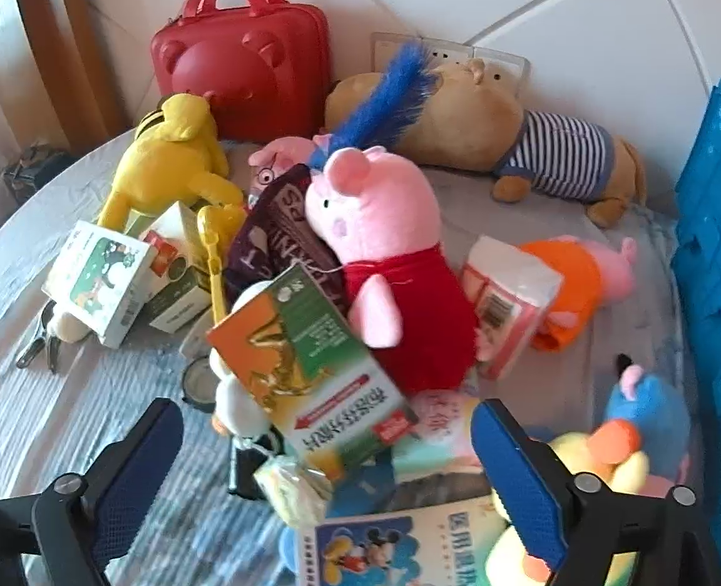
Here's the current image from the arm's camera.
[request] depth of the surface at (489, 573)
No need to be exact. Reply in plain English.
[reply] The surface at (489, 573) lies at roughly 206 millimeters from the camera.
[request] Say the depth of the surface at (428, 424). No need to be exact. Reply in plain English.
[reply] Along the camera's viewing axis, the surface at (428, 424) is 272 millimeters out.
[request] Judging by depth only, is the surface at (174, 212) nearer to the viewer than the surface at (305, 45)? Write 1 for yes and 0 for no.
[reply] 1
